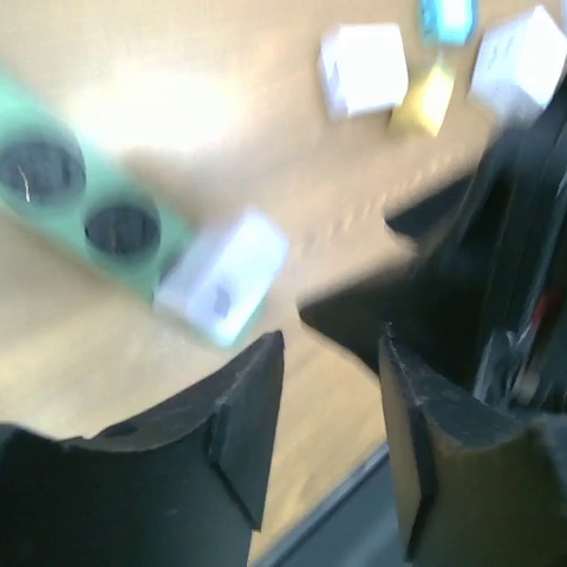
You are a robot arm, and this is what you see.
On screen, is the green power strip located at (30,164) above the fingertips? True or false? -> true
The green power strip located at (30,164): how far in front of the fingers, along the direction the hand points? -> 9.9 centimeters
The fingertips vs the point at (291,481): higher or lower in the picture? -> higher
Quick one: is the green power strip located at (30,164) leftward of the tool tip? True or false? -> true
